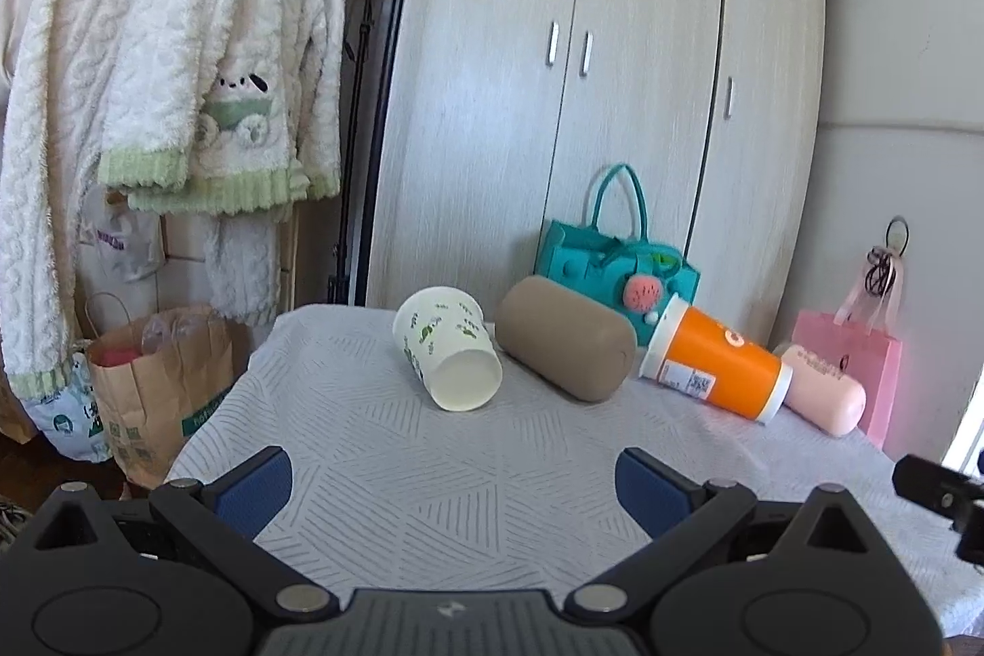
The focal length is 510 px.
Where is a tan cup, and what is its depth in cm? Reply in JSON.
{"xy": [568, 337], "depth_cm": 37.8}
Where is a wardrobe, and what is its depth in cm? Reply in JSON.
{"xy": [578, 119], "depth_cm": 92.5}
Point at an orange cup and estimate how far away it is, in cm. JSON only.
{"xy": [717, 368], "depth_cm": 39.4}
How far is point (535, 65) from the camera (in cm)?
88.0
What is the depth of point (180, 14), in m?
0.432
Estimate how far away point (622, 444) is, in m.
0.338
